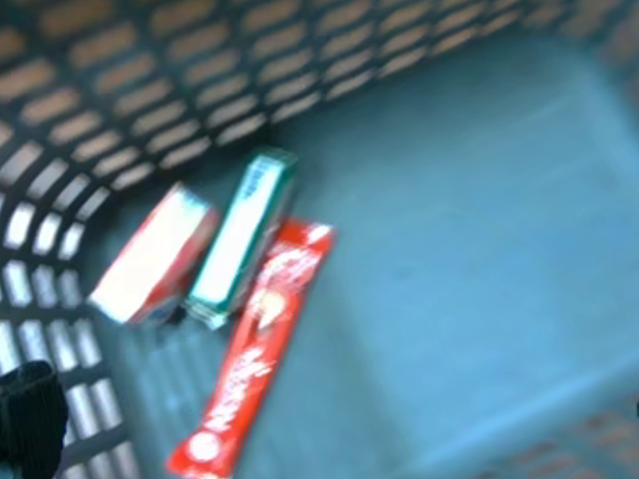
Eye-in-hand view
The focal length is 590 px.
What's the straight-line gap from fingertip to the red sachet seen at column 201, row 461? Tell me briefly.
Looks like 267 mm.

